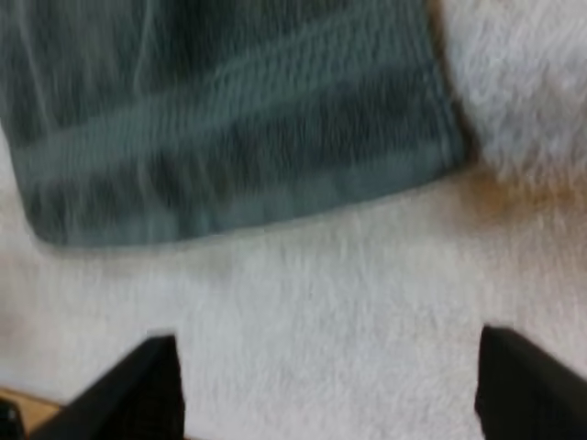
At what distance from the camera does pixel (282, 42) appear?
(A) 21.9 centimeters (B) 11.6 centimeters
(A)
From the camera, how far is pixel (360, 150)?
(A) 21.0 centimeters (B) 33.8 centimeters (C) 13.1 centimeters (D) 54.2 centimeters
(A)
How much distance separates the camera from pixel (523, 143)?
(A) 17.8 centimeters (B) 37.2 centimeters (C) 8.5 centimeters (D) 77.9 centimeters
(A)
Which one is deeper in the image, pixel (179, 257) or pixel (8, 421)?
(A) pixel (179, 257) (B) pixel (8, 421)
(B)
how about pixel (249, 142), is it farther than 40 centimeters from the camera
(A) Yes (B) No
(B)
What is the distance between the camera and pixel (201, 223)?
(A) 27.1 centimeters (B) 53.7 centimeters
(A)
